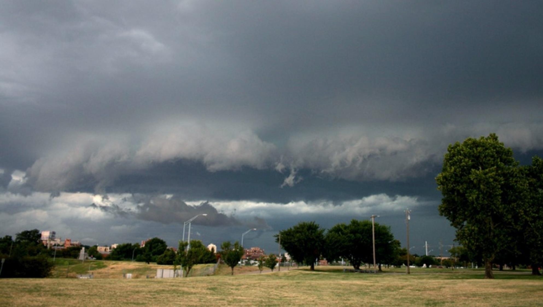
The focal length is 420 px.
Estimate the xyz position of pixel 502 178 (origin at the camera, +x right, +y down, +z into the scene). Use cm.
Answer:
(2695, 295, 4922)

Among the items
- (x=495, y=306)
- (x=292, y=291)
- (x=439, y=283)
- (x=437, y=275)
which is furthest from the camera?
(x=437, y=275)

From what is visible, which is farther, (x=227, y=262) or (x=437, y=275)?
(x=227, y=262)

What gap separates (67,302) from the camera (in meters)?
19.5

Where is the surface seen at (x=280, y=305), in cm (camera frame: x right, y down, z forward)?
(45, 802, 2222)

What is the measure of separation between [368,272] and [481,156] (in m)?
35.3

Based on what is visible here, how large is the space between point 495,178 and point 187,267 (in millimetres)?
44908

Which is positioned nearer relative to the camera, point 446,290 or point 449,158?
point 446,290

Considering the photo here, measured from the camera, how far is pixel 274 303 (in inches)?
920

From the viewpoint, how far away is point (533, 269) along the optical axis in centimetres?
5741

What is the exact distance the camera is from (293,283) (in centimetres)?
3975

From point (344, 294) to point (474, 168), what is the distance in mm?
31195

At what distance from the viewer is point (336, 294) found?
29781 mm

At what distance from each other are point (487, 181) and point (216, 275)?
133 ft

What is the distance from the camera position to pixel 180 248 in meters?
65.3

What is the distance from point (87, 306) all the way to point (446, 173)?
45.7 meters

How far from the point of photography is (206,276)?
5381 cm

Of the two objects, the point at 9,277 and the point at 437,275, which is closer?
the point at 9,277

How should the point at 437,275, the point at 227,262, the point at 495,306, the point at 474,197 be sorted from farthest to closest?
the point at 227,262
the point at 437,275
the point at 474,197
the point at 495,306

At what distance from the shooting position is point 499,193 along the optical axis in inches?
1912

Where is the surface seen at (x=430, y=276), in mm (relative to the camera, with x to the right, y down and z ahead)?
(22633, 17486, 60125)

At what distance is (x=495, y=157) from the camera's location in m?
51.8

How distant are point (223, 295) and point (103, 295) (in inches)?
298
